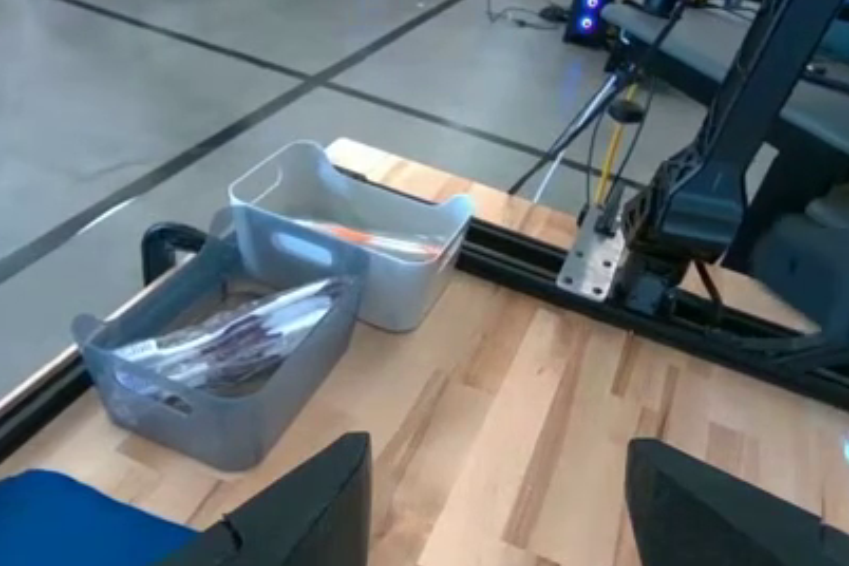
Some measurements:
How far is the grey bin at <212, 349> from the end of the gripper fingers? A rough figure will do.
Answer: 0.43 m
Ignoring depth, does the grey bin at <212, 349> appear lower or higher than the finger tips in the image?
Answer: higher
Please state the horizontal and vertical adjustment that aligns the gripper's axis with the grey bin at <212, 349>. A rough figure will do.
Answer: 0.18 m left and 0.12 m down
